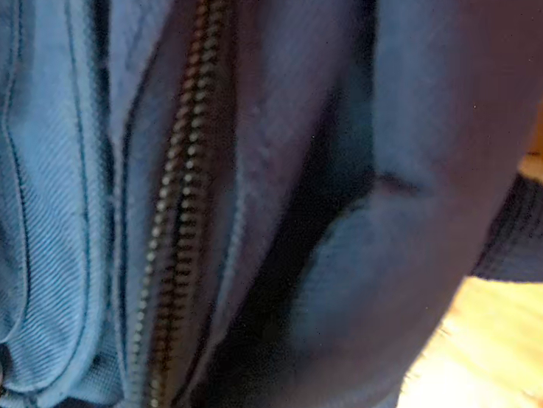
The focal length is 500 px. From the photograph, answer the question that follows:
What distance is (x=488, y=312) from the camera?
0.457ft

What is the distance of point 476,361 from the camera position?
143 millimetres

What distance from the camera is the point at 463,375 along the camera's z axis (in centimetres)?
14.5

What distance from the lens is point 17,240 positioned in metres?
0.093

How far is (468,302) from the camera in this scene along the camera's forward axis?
0.460 ft

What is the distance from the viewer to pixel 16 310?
102mm

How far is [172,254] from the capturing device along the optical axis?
0.080 m

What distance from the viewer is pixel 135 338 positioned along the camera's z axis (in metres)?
0.078

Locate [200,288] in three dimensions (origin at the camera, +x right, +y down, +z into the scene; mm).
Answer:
(-13, 13, 84)

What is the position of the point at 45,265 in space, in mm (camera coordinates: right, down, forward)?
(-46, 12, 94)

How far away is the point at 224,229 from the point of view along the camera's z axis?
86 millimetres
